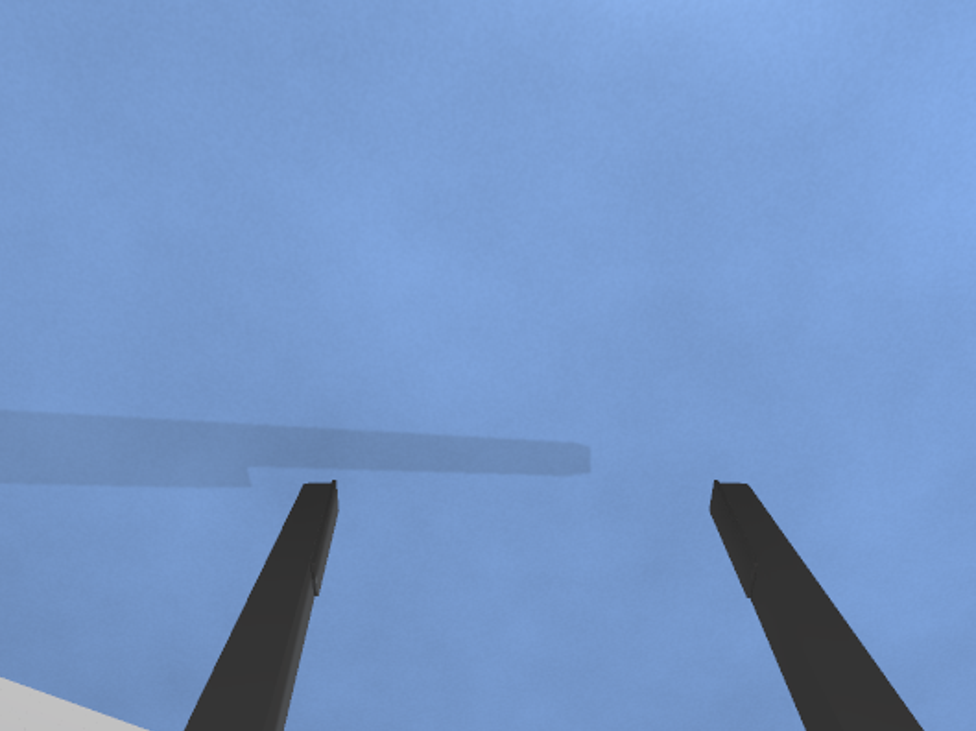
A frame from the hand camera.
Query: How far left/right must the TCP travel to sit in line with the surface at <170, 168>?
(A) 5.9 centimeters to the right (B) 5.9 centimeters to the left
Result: B
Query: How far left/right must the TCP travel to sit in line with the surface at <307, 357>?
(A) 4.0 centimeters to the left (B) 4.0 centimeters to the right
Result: A
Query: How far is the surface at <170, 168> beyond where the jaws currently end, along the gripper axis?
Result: 0.8 centimeters
